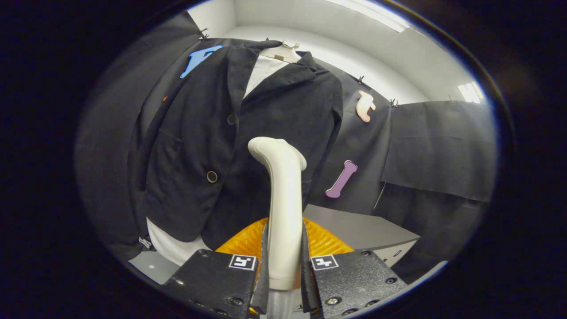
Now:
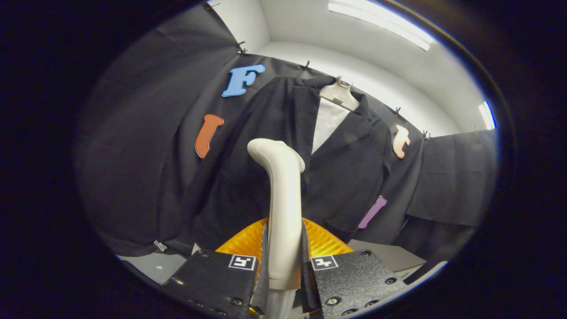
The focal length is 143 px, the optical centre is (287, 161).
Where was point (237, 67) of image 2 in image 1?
[197, 51]
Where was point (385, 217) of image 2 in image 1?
[358, 184]
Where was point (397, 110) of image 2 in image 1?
[360, 78]
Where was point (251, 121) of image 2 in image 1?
[190, 82]
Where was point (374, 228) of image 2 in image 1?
[347, 196]
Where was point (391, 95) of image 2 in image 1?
[354, 67]
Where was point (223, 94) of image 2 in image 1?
[181, 75]
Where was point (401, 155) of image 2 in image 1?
[367, 119]
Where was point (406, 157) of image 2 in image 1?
[372, 122]
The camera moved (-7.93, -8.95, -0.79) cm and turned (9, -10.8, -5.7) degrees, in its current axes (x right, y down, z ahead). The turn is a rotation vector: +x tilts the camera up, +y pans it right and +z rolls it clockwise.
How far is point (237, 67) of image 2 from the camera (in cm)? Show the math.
Same point in image 1: (197, 51)
Lens distortion: too large to triangulate
Estimated depth ≈ 76.1 cm
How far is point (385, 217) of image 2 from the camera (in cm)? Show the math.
Same point in image 1: (358, 184)
Lens distortion: too large to triangulate
Estimated depth ≈ 78.6 cm
